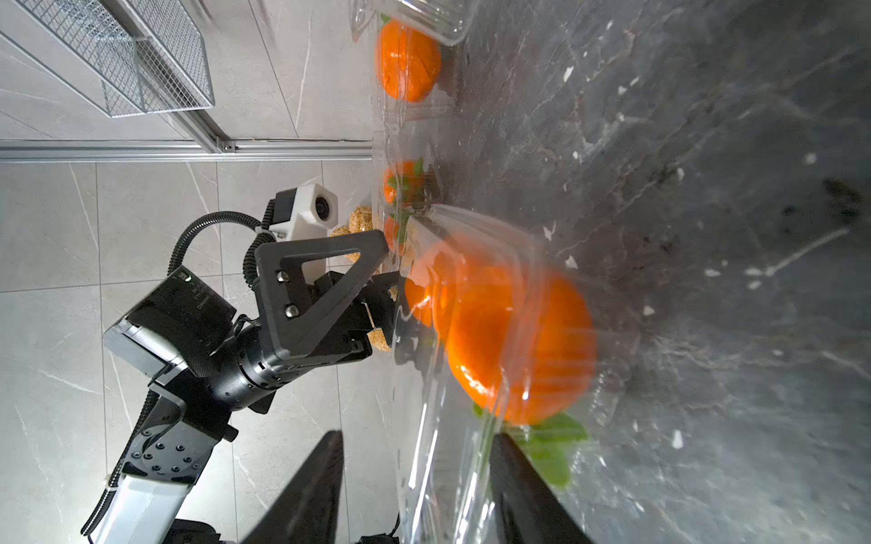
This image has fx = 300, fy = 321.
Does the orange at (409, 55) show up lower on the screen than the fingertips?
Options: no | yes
no
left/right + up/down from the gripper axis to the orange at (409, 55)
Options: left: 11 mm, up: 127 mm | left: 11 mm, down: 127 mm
left: 11 mm, up: 127 mm
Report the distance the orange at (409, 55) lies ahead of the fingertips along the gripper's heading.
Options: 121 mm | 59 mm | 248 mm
248 mm
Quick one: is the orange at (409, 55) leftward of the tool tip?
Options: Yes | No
Yes
